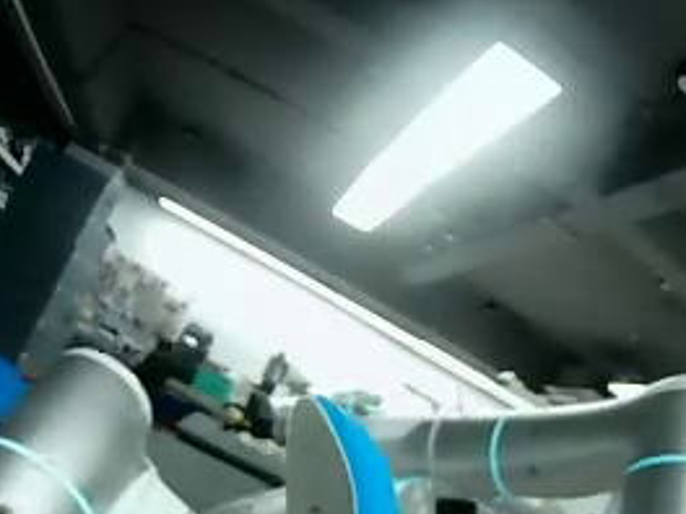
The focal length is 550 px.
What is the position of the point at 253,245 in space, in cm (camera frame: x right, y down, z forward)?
(-75.7, -10.8, 462.9)

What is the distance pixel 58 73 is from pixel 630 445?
451.8 cm

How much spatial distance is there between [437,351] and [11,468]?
4.499 m

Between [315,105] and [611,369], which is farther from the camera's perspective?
[611,369]

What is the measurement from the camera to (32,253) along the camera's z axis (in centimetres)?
167.1

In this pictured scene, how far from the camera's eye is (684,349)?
355.4 cm

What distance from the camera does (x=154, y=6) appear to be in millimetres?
3164

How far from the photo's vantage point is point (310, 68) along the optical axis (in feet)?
10.194

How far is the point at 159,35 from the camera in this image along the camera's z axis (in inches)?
134.41

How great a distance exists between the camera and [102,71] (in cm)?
407.0

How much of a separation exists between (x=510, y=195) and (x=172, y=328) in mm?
2839

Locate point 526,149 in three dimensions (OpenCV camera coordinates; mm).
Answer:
(976, -607, 2829)

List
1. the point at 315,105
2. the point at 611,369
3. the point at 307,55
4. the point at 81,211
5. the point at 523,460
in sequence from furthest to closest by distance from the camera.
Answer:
the point at 611,369, the point at 315,105, the point at 307,55, the point at 81,211, the point at 523,460

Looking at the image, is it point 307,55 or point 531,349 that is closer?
point 307,55

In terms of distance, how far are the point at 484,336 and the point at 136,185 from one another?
3.399m

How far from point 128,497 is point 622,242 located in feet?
10.275

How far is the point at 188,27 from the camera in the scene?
3.229 metres

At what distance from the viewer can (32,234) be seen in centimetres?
168.7

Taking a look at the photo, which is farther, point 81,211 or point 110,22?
point 110,22

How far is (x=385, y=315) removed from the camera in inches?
180.80

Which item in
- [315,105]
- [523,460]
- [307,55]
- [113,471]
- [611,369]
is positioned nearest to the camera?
[113,471]

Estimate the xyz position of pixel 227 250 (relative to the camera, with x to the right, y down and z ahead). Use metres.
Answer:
(-0.999, -0.070, 4.707)

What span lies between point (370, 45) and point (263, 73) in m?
0.882
